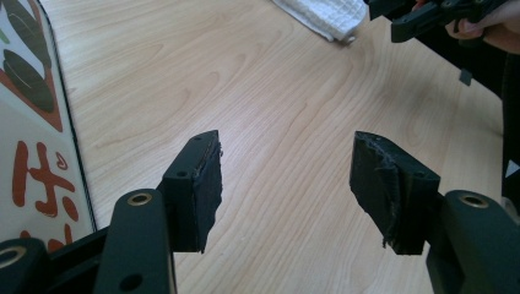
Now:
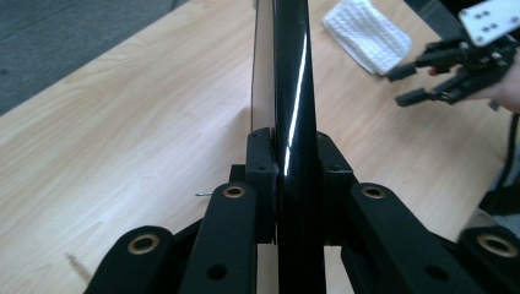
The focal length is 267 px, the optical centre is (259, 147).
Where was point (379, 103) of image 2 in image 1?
[347, 70]
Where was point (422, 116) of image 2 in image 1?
[399, 87]
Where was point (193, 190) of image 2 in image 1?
hidden
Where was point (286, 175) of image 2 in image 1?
moved
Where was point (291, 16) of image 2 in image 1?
moved
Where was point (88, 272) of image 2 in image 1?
out of view
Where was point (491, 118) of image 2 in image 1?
[468, 93]
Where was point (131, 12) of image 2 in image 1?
hidden
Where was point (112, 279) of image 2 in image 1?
on the gripper
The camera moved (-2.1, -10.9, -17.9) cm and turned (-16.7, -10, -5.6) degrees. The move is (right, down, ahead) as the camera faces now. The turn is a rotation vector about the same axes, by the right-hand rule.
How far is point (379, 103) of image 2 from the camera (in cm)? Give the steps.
Same point in image 1: (347, 70)
Lens distortion: small
Without the rotation = (347, 70) rotated by (16.7, 10, 5.6) degrees = (434, -23)
Parallax in y = -23 - 103 = -126 px
Pixels from centre = -23 - 147 = -170 px
Depth = (focal length * move down - pixels from centre * move ahead) / parallax = (267 * (-10.9) - (-170) * (-17.9)) / (-126) = (-2910.3 - 3043) / (-126) = -5953.3 / (-126) = 47.2 cm
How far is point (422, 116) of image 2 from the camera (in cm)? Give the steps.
Same point in image 1: (399, 87)
Lens distortion: small
Without the rotation = (399, 87) rotated by (16.7, 10, 5.6) degrees = (499, 3)
Parallax in y = 3 - 116 = -113 px
Pixels from centre = 3 - 147 = -144 px
Depth = (focal length * move down - pixels from centre * move ahead) / parallax = (267 * (-10.9) - (-144) * (-17.9)) / (-113) = (-2910.3 - 2577.6) / (-113) = -5487.9 / (-113) = 48.6 cm
